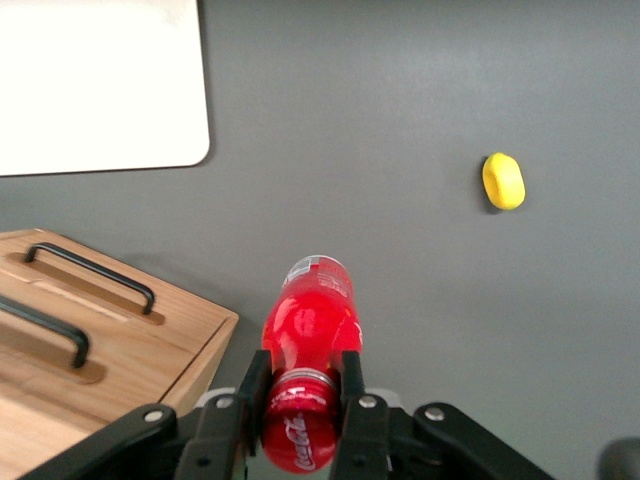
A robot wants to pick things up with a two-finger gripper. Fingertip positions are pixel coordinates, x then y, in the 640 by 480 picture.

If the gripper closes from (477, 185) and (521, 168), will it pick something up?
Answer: Yes

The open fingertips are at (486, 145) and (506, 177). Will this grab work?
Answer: No

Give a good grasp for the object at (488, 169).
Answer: [[476, 188], [523, 172]]

